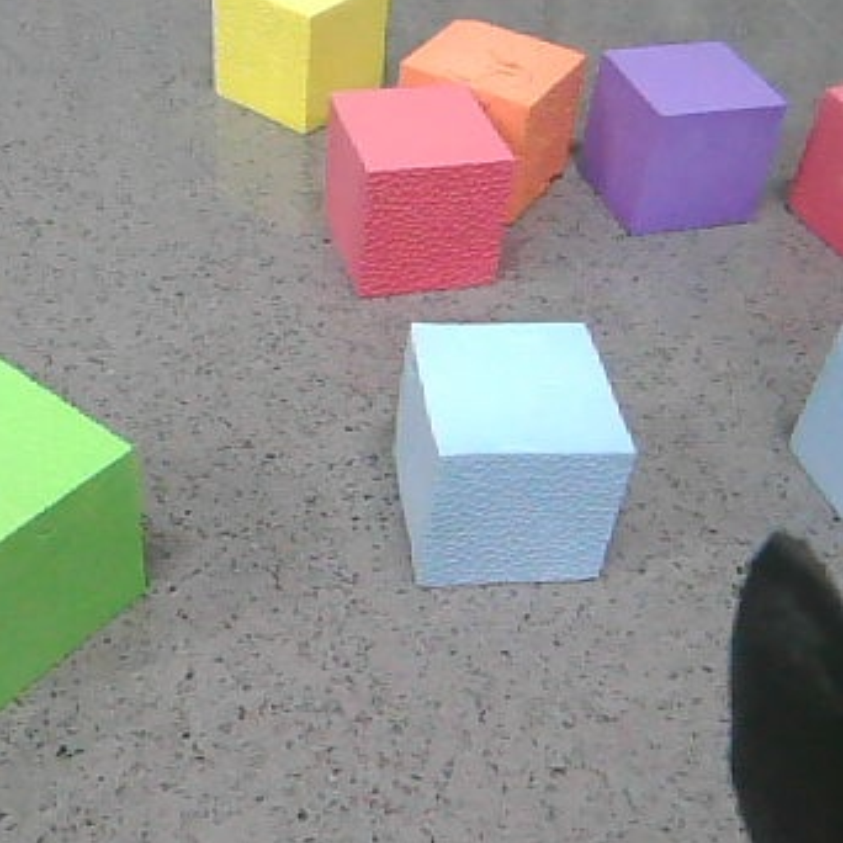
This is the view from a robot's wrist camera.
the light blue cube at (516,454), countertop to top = 5.9 cm
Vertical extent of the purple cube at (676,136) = 6.0 cm
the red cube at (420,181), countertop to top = 6.1 cm
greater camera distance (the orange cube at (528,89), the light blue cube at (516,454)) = the orange cube
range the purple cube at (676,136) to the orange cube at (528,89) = 6.5 cm
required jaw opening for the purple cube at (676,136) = 8.5 cm
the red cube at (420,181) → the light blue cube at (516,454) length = 15.3 cm
